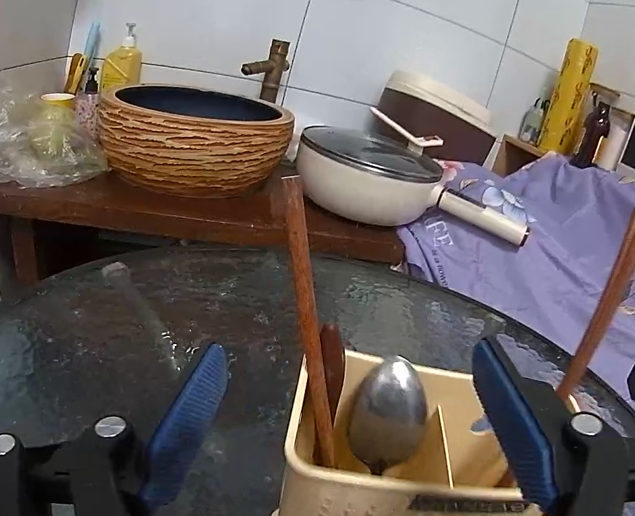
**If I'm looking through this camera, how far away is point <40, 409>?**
26.6cm

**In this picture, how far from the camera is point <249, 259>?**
56.4cm

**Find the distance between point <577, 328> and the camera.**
62.3cm

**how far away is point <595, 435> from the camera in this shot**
6.7cm

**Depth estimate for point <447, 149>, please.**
89.1cm

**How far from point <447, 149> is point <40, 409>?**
89.7cm

